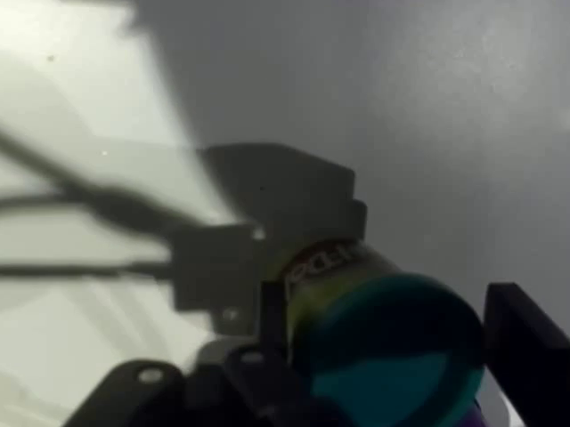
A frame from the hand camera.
Tell me how far into the scene the spot at pixel x=491, y=342 sits, measured from the camera. [cm] No need to be exact. 16 centimetres.
depth from camera for the spot at pixel x=471, y=26
[cm] No need to be exact. 19 centimetres.
Check: the spot at pixel x=367, y=51 nearer than 8 centimetres to camera? (Y/N) N.
Is the spot at pixel x=267, y=350 further away from the camera than the spot at pixel x=256, y=3? (Y/N) N.
Find the depth of the spot at pixel x=21, y=332. [cm] No need to be exact. 20 centimetres.
Depth to the spot at pixel x=508, y=90, please. [cm] No need to be exact. 20 centimetres.
Not the pixel distance, the real one: how far is the spot at pixel x=21, y=332 from the spot at pixel x=508, y=90? [cm] No need to be exact. 17 centimetres.
